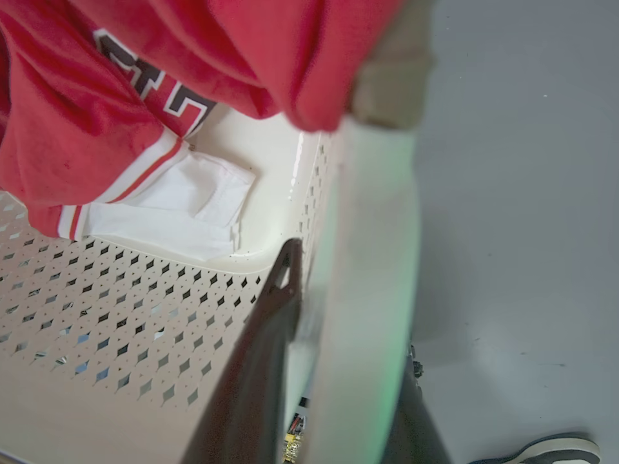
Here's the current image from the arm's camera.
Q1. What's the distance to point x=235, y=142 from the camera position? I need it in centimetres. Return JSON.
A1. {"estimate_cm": 22.8}

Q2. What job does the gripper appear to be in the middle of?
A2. Handling laundry at a basket

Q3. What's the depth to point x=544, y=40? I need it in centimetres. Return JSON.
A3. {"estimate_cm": 34.1}

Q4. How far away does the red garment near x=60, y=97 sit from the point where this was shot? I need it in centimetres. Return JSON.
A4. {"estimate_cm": 15.0}

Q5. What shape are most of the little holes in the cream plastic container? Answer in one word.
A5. Diamond

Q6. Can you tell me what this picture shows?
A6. A close-up view from a gripper shows red fabric with white trim and dark lettering in and over a cream perforated plastic basket, with a grey floor to the right and part of a dark shoe with a white edge at the bottom.

